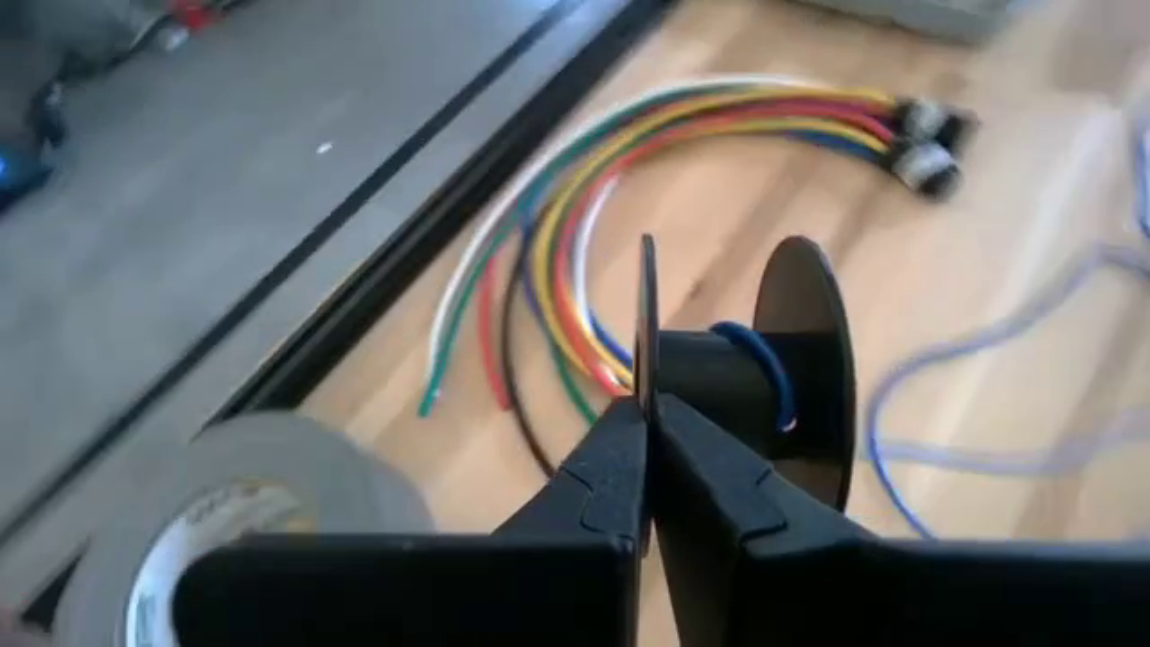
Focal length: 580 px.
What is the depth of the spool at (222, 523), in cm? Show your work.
Actual span: about 13.2 cm
Endpoints: (63, 597), (367, 457)
Apparent span = sqrt((367 - 63)^2 + (597 - 457)^2) = 335 px
Distance from the camera = focal length * actual span / apparent span = 580 * 13.2 / 335 = 22.9 cm
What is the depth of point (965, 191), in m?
0.301
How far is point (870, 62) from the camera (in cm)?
36.4
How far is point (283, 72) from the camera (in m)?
2.167
